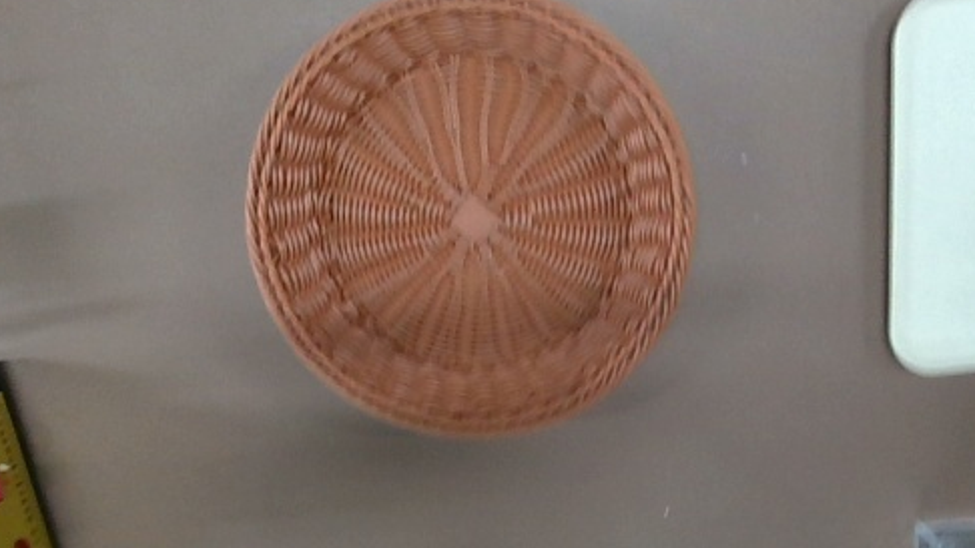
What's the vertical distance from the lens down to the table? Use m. 0.565
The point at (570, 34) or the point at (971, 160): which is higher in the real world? point at (570, 34)
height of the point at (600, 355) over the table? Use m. 0.047
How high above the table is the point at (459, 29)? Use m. 0.037
